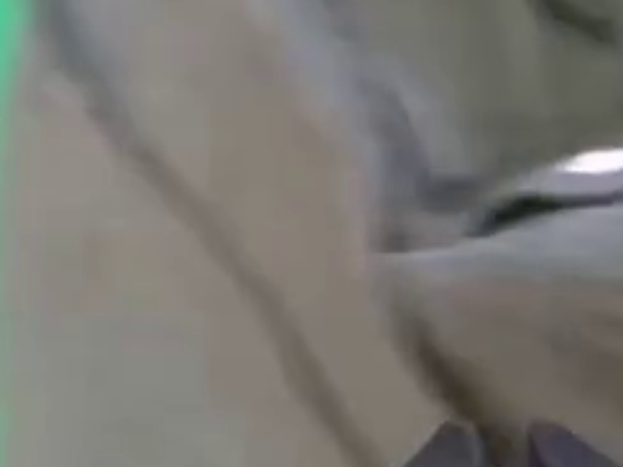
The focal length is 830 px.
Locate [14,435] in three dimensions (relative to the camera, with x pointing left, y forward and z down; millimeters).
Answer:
(61, 176, 42)

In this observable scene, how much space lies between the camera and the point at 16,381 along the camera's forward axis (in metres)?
0.178

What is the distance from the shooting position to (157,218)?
16.8 cm

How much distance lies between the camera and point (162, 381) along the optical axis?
0.538 feet

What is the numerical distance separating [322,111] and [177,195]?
0.112 ft

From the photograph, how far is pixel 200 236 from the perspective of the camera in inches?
6.42

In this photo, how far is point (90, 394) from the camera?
17.0cm

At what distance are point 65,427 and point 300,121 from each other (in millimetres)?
78

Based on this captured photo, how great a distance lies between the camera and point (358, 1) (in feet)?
0.531

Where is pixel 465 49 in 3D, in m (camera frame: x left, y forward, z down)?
(-0.029, 0.158, -0.034)

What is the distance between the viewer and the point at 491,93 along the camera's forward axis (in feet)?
0.509

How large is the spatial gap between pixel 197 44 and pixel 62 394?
7.5cm

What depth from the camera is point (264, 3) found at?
161 millimetres

